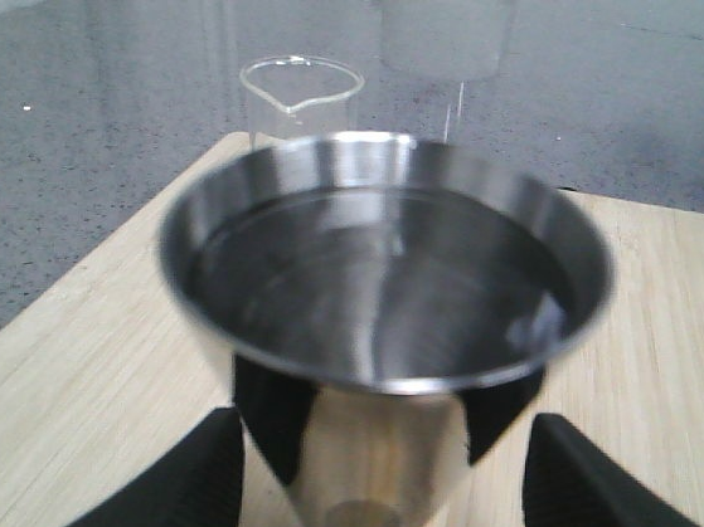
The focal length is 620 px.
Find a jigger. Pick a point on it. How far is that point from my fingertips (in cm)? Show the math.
Where the fingertips would meet: at (387, 453), depth ≈ 11.6 cm
Jigger: at (382, 288), depth ≈ 8.8 cm
Ahead = object depth - fingertip depth = 8.8 - 11.6 = -2.8 cm
Right of the fingertips ≈ -0.1 cm
Down from the fingertips ≈ -3.1 cm
Total distance = sqrt(ahead^2 + right^2 + down^2) = sqrt((-2.8)^2 + (-0.1)^2 + (-3.1)^2) = 4.2 cm
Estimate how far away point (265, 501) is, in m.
0.168
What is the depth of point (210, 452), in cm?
9.3
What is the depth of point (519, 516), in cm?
17.0
